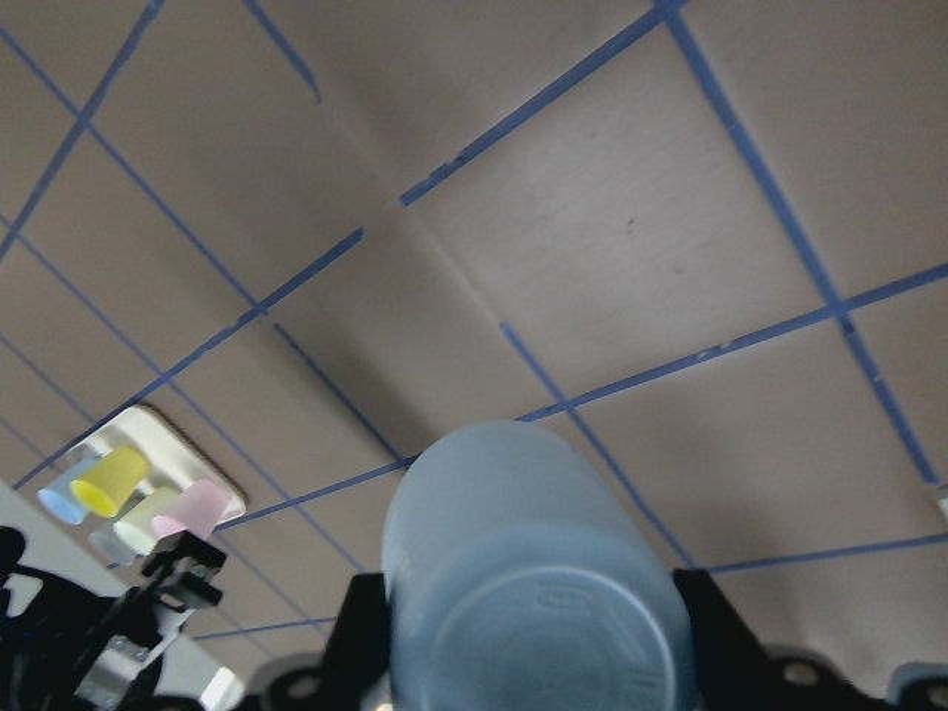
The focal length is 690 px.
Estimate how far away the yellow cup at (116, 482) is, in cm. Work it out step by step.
True size: about 6.8 cm
Opposite edges: (96, 463), (130, 496)
Size in the image = sqrt((130 - 96)^2 + (496 - 463)^2) = 47 px
Distance = focal length * true size / size in the image = 690 * 6.8 / 47 = 99.8 cm
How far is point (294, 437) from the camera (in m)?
0.85
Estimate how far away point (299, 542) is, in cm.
102.7
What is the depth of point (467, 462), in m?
0.17
